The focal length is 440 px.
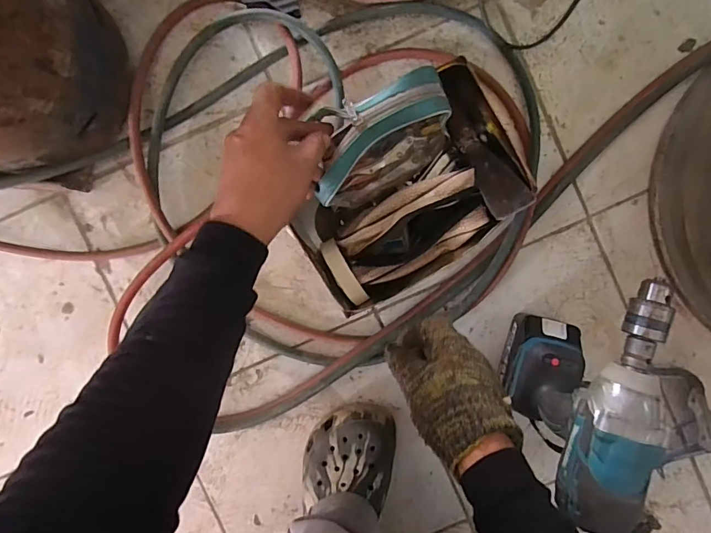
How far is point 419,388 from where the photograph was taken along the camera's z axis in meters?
0.361

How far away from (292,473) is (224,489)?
92mm

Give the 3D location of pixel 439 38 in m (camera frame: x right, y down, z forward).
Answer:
(0.109, -0.291, 0.560)

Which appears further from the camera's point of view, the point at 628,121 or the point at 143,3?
the point at 143,3

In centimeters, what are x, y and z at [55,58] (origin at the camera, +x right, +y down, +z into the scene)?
(-28.7, -20.0, 45.5)

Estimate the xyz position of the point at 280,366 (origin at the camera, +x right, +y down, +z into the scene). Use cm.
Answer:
(-9.5, 13.1, 58.9)

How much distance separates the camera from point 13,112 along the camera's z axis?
0.447 m

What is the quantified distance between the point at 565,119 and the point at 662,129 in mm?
127

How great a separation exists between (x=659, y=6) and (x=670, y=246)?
1.028 feet

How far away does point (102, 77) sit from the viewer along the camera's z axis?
21.15 inches

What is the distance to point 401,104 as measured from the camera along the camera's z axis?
422 millimetres

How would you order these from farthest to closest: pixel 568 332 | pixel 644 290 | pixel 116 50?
pixel 116 50 > pixel 568 332 > pixel 644 290

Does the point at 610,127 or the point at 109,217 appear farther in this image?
the point at 109,217

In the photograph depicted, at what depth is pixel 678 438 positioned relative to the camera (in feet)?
1.808

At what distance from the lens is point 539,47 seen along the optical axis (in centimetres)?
55.1

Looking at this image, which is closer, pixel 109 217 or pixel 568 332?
pixel 568 332

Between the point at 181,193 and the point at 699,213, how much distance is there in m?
0.635

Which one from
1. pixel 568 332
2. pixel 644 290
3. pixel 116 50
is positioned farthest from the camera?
pixel 116 50

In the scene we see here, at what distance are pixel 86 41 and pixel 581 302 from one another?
65.0 cm

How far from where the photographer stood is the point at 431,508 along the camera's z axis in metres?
0.577

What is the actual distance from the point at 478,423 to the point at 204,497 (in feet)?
1.445

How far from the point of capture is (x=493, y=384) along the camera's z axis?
1.188 feet

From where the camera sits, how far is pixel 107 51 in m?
0.541
